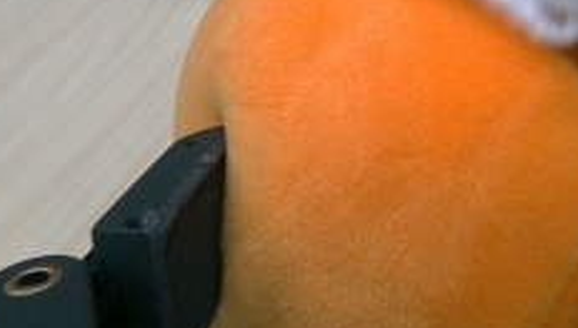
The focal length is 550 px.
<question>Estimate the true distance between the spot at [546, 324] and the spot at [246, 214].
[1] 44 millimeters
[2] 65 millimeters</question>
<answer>[1]</answer>
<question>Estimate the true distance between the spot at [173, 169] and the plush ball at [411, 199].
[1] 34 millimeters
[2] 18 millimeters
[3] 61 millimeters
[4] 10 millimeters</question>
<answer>[1]</answer>
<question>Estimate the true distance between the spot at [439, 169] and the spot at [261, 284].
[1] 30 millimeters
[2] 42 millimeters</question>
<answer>[1]</answer>
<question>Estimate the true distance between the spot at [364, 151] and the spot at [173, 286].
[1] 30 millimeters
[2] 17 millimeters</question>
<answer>[1]</answer>
